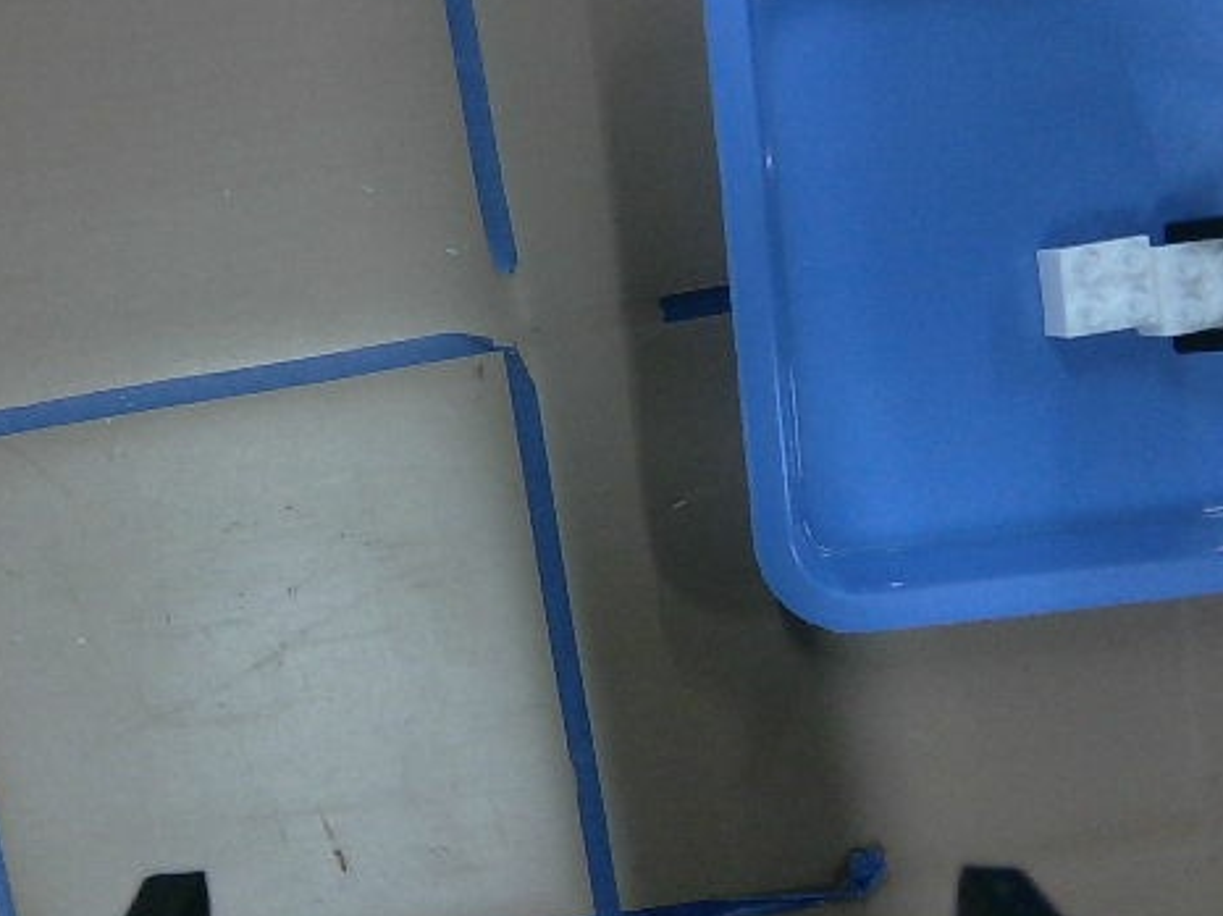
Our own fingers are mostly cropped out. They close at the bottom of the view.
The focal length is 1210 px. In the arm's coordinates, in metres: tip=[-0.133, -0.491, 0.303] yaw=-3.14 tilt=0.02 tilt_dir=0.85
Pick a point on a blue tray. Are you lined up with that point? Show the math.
Blue tray: pixel (993, 53)
Spot straight below the gripper: (540, 494)
Error right in the picture ≈ 0.166 m
Error up in the picture ≈ 0.163 m
Picture right, in the arm's axes = (cos(yaw), sin(yaw)) = (cos(-3.14), sin(-3.14)) = (-1.000, -0.002)
Picture up, in the arm's axes = (-sin(yaw), cos(yaw)) = (0.002, -1.000)
Move = error right × picture right + error up × picture up = 0.166 × (-1.000, -0.002) + 0.163 × (0.002, -1.000) = (-0.166, -0.163) m
New position = tip + move = (-0.133, -0.491) + (-0.166, -0.163) = (-0.299, -0.654) m
Distance to move = √((-0.166)² + (-0.163)²) = 0.233 m
Lined up (within 0.02 m)? 0.233 ≥ 0.02, so no
